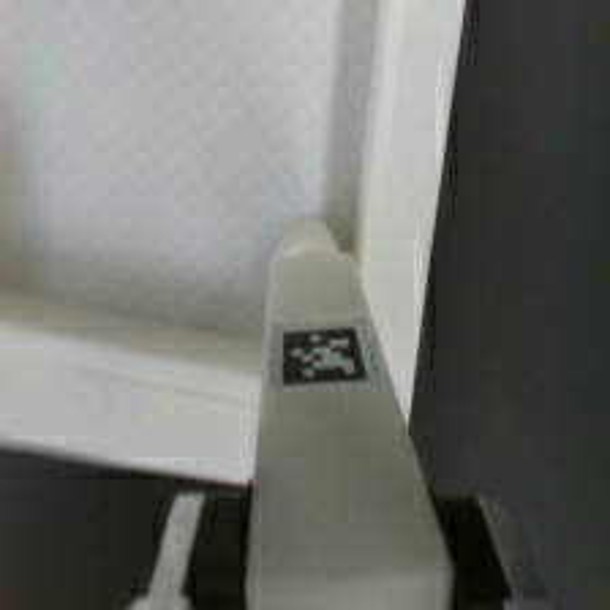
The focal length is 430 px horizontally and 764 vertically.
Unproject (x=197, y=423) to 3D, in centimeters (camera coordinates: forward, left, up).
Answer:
(17.4, 4.5, -2.8)

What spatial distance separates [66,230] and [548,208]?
0.22 meters

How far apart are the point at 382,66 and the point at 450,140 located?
4.9 cm

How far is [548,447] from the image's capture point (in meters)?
0.22

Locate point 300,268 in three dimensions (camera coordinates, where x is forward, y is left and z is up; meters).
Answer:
(0.125, 0.002, 0.005)

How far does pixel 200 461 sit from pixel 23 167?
0.10 m

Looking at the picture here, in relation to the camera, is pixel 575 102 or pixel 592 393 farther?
pixel 592 393

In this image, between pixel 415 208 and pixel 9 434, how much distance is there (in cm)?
16.9

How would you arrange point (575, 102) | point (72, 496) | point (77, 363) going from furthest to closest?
point (72, 496) → point (575, 102) → point (77, 363)

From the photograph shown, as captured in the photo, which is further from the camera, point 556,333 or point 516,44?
point 556,333

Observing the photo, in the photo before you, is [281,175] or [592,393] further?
[592,393]

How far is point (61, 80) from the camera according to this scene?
0.18m

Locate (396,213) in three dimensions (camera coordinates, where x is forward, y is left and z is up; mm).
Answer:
(168, -34, 19)

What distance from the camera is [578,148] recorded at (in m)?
0.19

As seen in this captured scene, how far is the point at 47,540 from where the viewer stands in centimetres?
21.5

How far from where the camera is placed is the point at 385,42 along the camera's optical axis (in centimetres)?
15.9

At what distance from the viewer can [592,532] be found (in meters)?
0.23

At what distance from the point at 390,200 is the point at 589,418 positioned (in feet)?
0.43

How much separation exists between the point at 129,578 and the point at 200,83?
0.473 ft

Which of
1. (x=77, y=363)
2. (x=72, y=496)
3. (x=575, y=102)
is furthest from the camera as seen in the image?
(x=72, y=496)

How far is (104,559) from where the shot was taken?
218 millimetres

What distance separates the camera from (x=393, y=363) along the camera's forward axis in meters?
0.18

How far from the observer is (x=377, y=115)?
16.3cm
